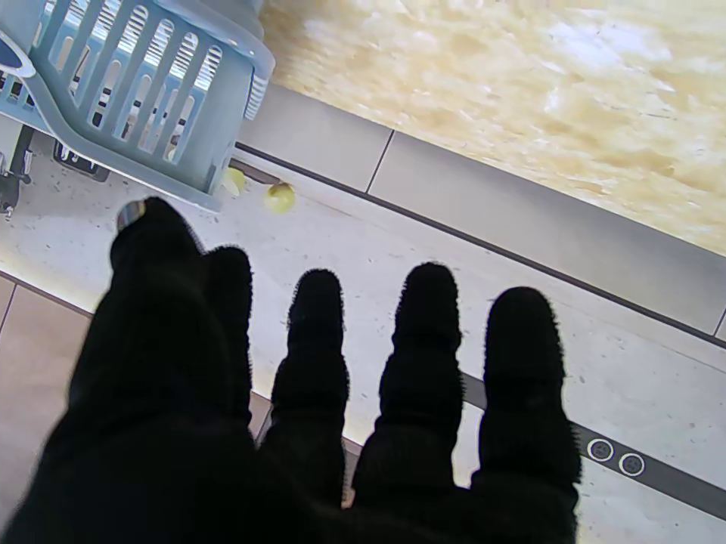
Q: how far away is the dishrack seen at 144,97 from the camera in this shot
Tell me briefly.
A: About 305 millimeters.
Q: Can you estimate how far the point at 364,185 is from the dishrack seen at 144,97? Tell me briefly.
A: 324 millimeters
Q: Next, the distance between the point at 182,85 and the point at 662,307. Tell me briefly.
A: That's roughly 628 millimeters.
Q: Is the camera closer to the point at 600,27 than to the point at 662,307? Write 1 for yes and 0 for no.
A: 1
